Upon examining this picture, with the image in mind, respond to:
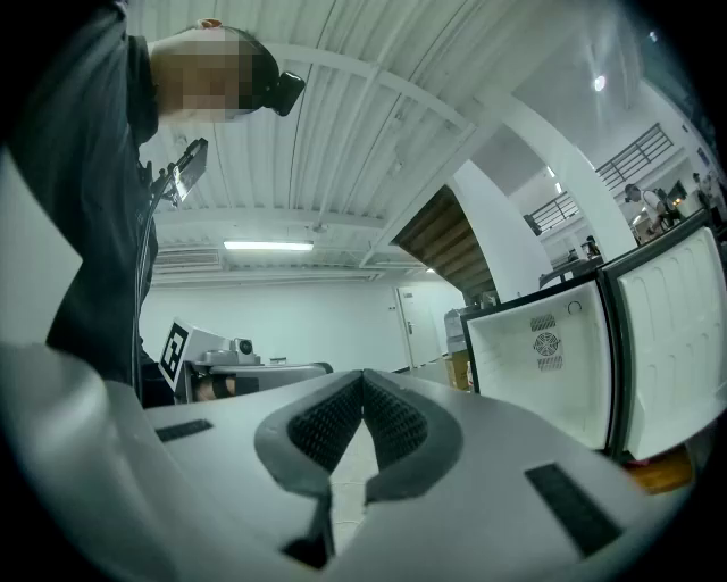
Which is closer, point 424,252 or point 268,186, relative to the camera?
point 268,186

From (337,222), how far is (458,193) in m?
1.535

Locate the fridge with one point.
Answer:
(544, 352)

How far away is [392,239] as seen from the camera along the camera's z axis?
109.01 inches

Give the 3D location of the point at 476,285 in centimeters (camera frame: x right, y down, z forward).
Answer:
(229.2, -10.5, 308.7)

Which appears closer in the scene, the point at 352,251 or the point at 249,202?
the point at 249,202

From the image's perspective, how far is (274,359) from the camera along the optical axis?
2.822m

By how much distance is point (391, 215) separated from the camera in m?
2.358

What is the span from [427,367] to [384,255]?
9.020ft

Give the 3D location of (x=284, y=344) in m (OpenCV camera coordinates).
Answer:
(-1.438, 1.002, 2.981)

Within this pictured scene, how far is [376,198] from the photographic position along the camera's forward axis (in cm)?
216.4

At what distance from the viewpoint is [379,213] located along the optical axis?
2.467 m

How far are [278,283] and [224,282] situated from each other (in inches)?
43.57

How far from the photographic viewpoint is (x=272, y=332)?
296.2 cm

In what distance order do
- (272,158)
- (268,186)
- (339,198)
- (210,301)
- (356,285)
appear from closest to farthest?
(272,158)
(268,186)
(339,198)
(210,301)
(356,285)

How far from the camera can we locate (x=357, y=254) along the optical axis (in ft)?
10.971

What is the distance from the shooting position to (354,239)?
9.790 feet

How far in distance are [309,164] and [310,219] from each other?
2.411ft
